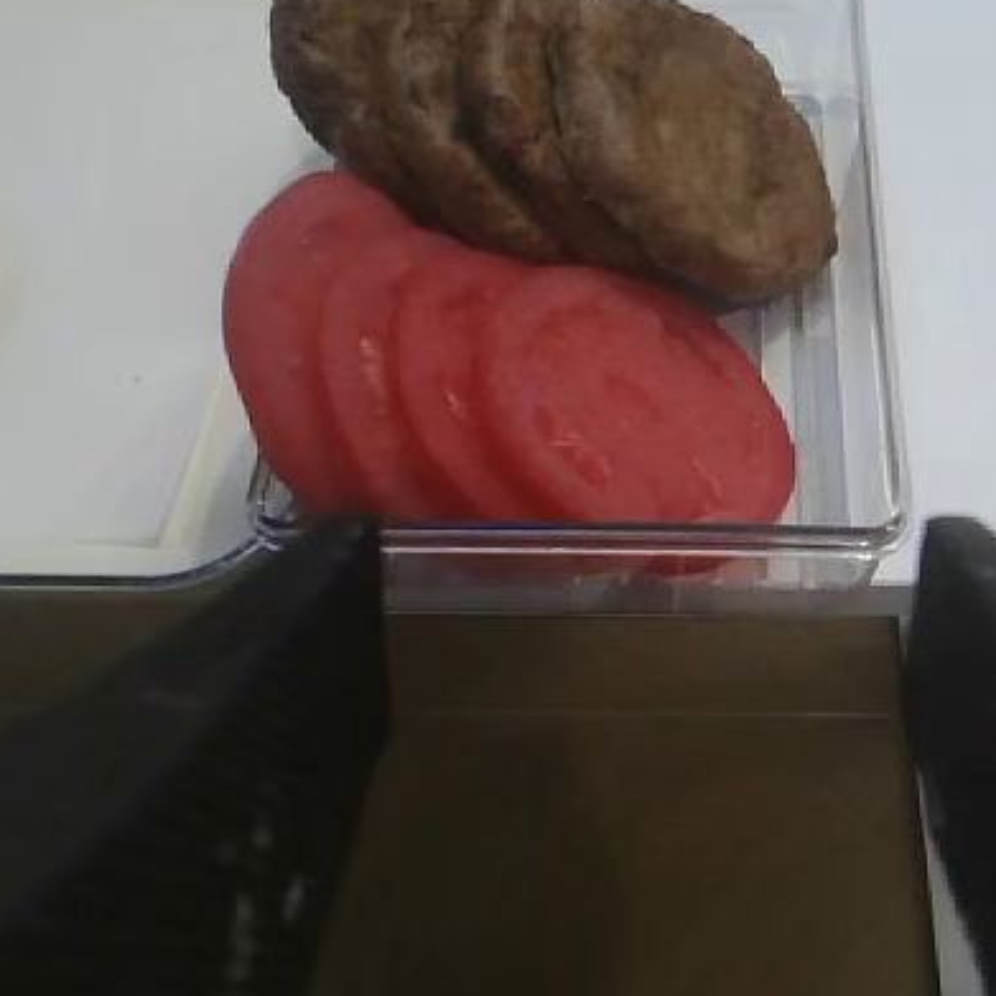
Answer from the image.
the tomato slices located at (520, 378) horizontal side vs hand = left
forward gap from fingertips along the gripper's axis to the tomato slices located at (520, 378) = 14.6 cm
